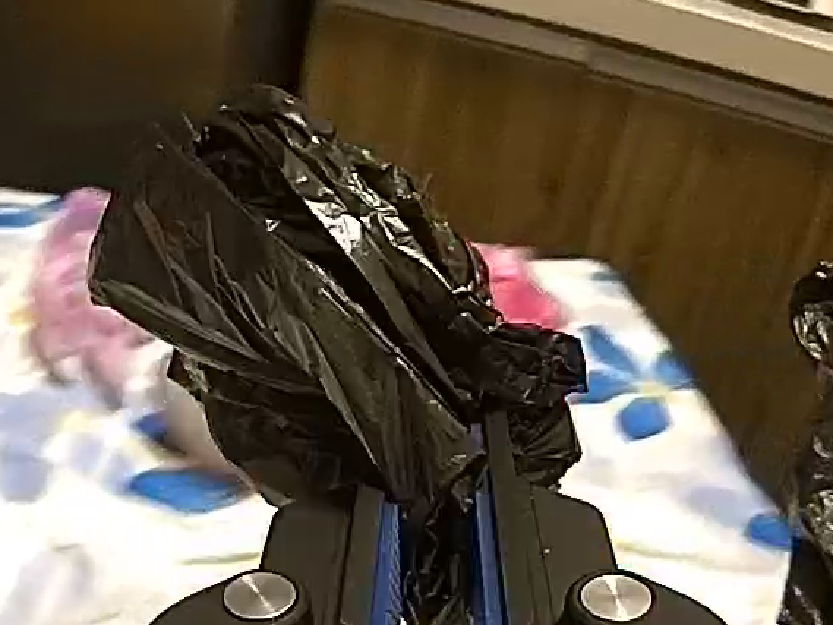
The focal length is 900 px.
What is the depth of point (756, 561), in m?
0.349
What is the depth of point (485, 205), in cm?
99.2
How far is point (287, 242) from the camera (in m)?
0.117
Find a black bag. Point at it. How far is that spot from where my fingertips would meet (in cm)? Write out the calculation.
Where the fingertips would meet: pixel (436, 440), depth ≈ 13.1 cm
Black bag: pixel (330, 322), depth ≈ 11.0 cm
Ahead = object depth − fingertip depth = 11.0 − 13.1 = -2.1 cm
Right of the fingertips ≈ -1.3 cm
Down from the fingertips ≈ -2.0 cm
Straight-line distance = √(ahead² + right² + down²) = √((-2.1)² + (-1.3)² + (-2.0)²) = 3.2 cm
